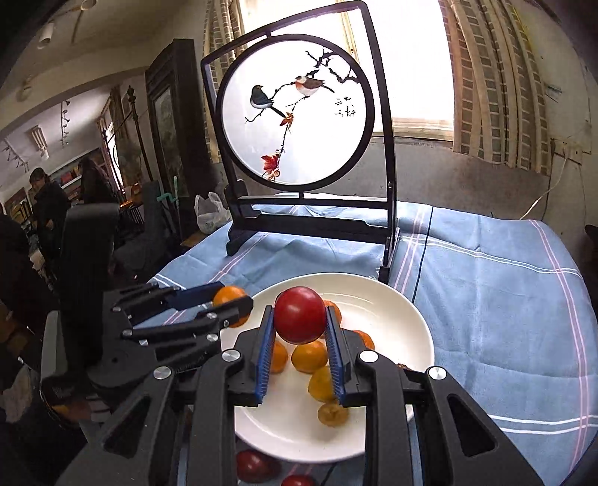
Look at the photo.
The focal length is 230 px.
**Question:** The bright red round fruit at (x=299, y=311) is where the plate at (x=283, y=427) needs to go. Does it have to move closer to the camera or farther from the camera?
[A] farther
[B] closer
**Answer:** [B]

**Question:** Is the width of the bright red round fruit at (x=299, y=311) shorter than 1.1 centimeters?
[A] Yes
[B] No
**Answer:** [B]

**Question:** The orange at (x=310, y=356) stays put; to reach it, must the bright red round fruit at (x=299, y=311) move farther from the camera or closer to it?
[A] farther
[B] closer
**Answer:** [A]

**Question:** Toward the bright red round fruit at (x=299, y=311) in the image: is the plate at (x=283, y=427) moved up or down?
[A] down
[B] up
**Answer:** [B]

